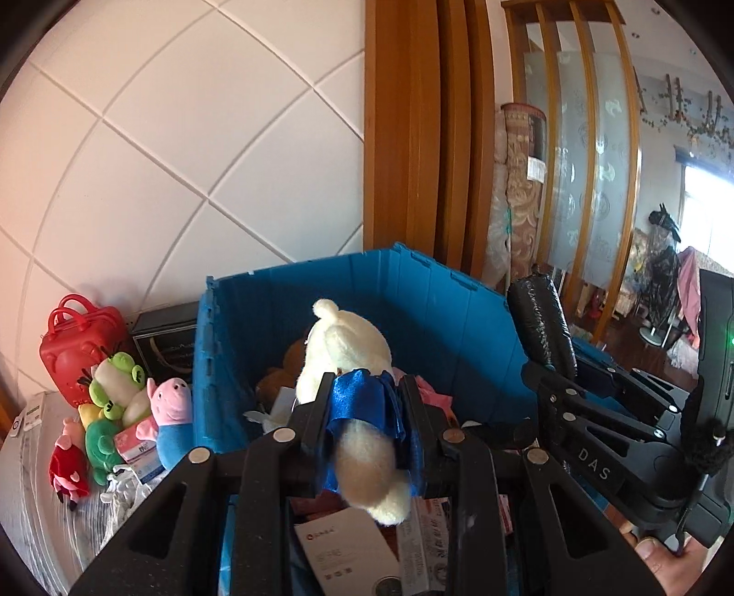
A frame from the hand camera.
Question: In this picture, how far from the camera is the spot at pixel column 318, row 440?
Answer: Close to 7.8 centimeters.

Question: The spot at pixel column 430, row 290 or the spot at pixel column 303, row 107: which one is farther away from the camera?
Answer: The spot at pixel column 303, row 107 is further.

Question: Tell me the distance from the viewpoint to the spot at pixel column 172, row 332.
Answer: It's 52.5 centimeters away.

Question: The spot at pixel column 174, row 113: less than 22 centimeters from camera? Yes or no?
Answer: No

Question: Estimate, in the real 3D scene, the distance from the spot at pixel column 604, row 342 to the spot at pixel column 174, row 113.
Answer: Roughly 183.5 centimeters.

Question: Estimate depth: the spot at pixel column 176, row 273.
Answer: I'd say 61.0 centimeters.

